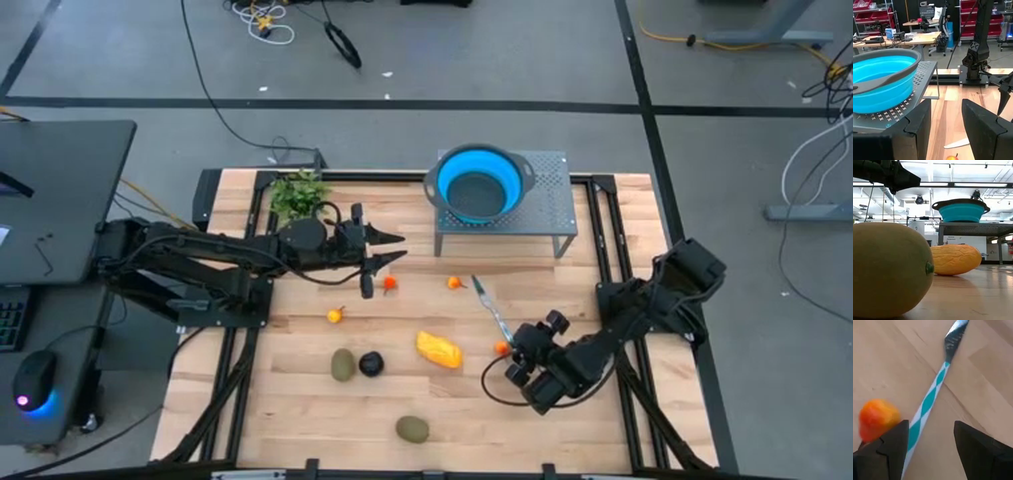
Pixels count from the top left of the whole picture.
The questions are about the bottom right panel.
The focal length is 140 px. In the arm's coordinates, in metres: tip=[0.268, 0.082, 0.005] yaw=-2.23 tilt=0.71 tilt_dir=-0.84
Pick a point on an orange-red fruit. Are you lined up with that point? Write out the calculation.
Orange-red fruit: at (875, 420)
Going straight down, the gripper lands at: (928, 429)
Error right in the picture ~ -0.044 m
Error up in the picture ~ 0.003 m
Picture right, in the arm's axes = (cos(yaw), sin(yaw)) = (cos(-2.23), sin(-2.23)) = (-0.612, -0.790)
Picture up, in the arm's axes = (-sin(yaw), cos(yaw)) = (0.790, -0.612)
Move = error right * picture right + error up * picture up = -0.044 * (-0.612, -0.790) + 0.003 * (0.790, -0.612) = (0.029, 0.033) m
New position = tip + move = (0.268, 0.082) + (0.029, 0.033) = (0.297, 0.115) m
Distance to move = sqrt(0.029**2 + 0.033**2) = 0.044 m
Lined up (within 0.02 m)? 0.044 >= 0.02, so no
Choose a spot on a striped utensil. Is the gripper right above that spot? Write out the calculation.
Striped utensil: at (928, 402)
Going straight down, the gripper lands at: (928, 429)
Error right in the picture ~ 0.000 m
Error up in the picture ~ 0.026 m
Picture right, in the arm's axes = (cos(yaw), sin(yaw)) = (cos(-2.23), sin(-2.23)) = (-0.612, -0.790)
Picture up, in the arm's axes = (-sin(yaw), cos(yaw)) = (0.790, -0.612)
Move = error right * picture right + error up * picture up = 0.000 * (-0.612, -0.790) + 0.026 * (0.790, -0.612) = (0.021, -0.016) m
New position = tip + move = (0.268, 0.082) + (0.021, -0.016) = (0.289, 0.066) m
Distance to move = sqrt(0.021**2 + (-0.016)**2) = 0.026 m
Lined up (within 0.02 m)? 0.026 >= 0.02, so no
